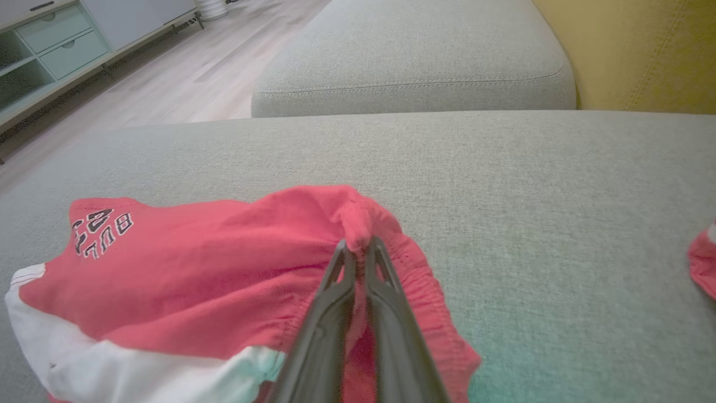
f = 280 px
The camera's distance to pixel column 128, row 334 comes out to 101 millimetres.
Measured from the camera, the red fabric near column 218, row 264 is 107 millimetres away.
The vector from pixel column 505, row 38 to the red fabric near column 218, row 264 has a length of 545 millimetres.
Pixel column 574, row 44 lies at roughly 465 millimetres from the camera.
Pixel column 505, row 38 lies at roughly 469 millimetres from the camera.
